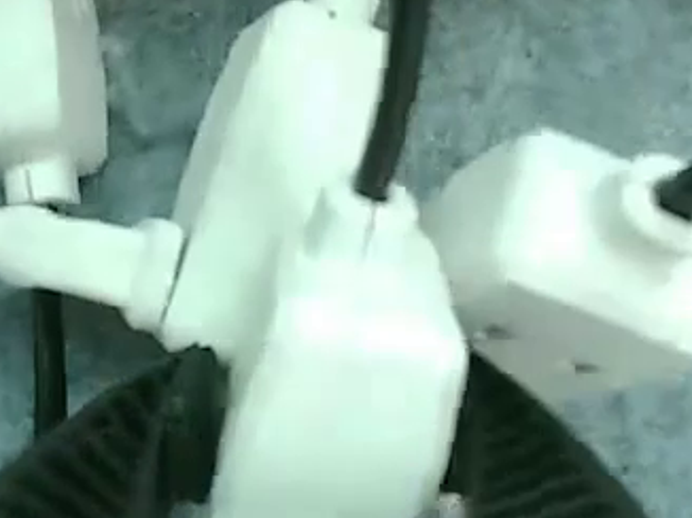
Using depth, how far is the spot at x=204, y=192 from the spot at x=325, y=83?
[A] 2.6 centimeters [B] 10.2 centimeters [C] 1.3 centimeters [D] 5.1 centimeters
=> A
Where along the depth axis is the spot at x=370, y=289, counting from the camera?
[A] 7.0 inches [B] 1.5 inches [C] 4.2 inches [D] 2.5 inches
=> C
